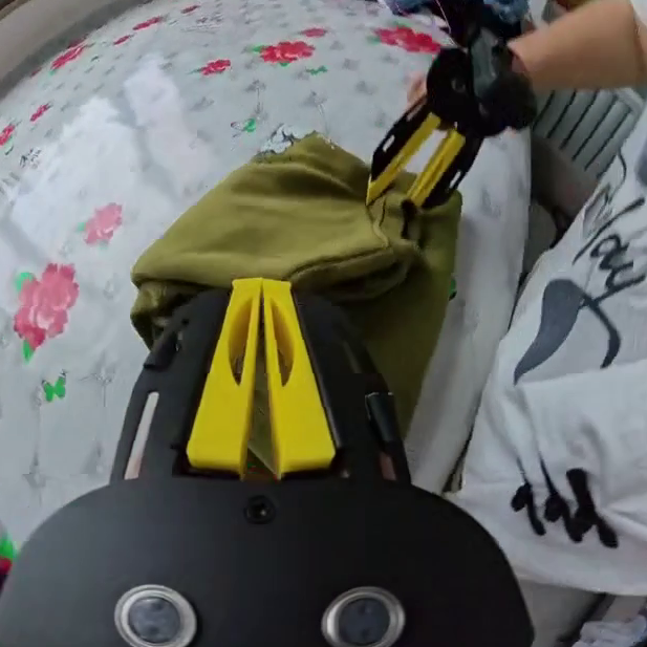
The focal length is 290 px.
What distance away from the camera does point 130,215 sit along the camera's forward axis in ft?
1.223

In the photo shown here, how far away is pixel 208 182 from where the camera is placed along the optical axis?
1.296ft

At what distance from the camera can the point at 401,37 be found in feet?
1.912

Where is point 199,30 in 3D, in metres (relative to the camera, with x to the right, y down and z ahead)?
(-0.350, -0.926, 0.573)

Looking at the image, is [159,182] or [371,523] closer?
[371,523]

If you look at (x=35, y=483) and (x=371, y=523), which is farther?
(x=35, y=483)

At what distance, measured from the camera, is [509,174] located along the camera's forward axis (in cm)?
44.4

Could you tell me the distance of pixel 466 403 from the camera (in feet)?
1.136

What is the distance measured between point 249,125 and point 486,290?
0.473 m

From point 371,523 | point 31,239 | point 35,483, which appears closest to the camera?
point 371,523

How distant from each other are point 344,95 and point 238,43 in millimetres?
410

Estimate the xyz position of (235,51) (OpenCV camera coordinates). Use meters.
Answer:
(-0.195, -0.692, 0.522)

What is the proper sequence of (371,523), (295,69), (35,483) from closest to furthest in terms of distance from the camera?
1. (371,523)
2. (35,483)
3. (295,69)

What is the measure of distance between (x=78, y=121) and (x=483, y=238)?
92.7 centimetres

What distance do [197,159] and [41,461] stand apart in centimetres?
53.3

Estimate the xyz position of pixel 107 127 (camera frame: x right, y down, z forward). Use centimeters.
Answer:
(-46.5, -42.7, 43.2)

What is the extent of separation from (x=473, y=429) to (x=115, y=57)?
1.327 metres

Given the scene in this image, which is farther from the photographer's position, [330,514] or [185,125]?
[185,125]

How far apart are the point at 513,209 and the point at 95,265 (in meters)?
0.681

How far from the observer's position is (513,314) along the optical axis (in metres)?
0.389

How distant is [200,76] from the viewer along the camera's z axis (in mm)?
486

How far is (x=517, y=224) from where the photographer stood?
1.390ft

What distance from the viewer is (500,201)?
16.78 inches
